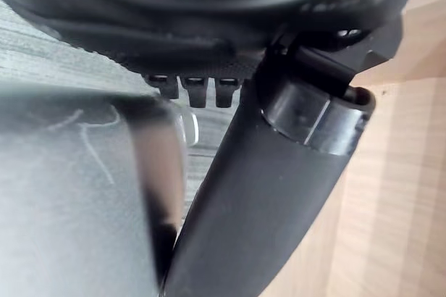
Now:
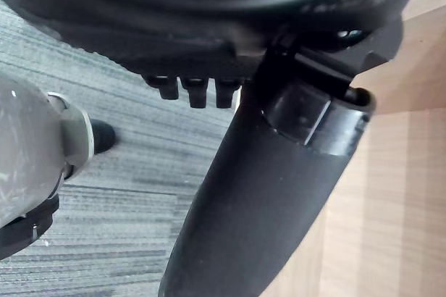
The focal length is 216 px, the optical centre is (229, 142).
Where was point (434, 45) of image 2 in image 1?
out of view
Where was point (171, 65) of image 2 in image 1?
on the gripper
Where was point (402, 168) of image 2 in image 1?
[423, 133]
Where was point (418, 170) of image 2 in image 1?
[439, 135]
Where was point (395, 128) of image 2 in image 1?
[421, 95]
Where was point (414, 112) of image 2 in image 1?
[442, 78]
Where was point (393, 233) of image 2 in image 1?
[408, 190]
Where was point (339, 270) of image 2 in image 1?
[355, 221]
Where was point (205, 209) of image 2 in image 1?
on the gripper
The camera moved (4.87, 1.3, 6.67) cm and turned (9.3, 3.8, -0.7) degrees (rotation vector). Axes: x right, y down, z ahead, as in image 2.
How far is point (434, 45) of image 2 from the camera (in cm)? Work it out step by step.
Same point in image 1: out of view, so can't triangulate
Depth by eye: about 30.1 cm
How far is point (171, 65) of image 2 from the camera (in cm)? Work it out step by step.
Same point in image 1: it moves with the camera, so can't triangulate
Depth by eye: about 6.8 cm
